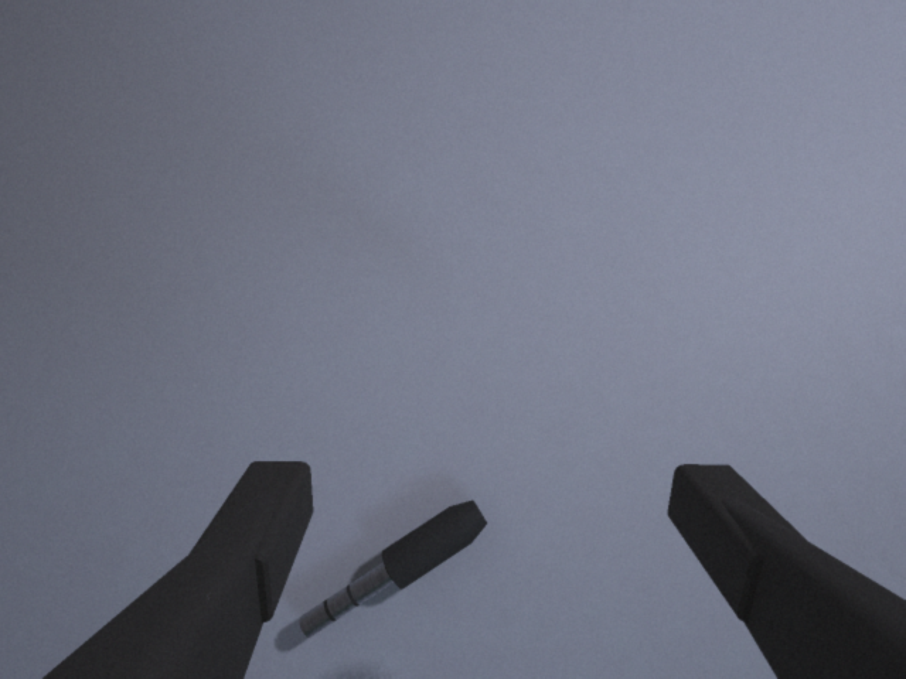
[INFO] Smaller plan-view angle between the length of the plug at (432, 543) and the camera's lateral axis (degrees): 32
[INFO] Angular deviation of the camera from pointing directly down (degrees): 19
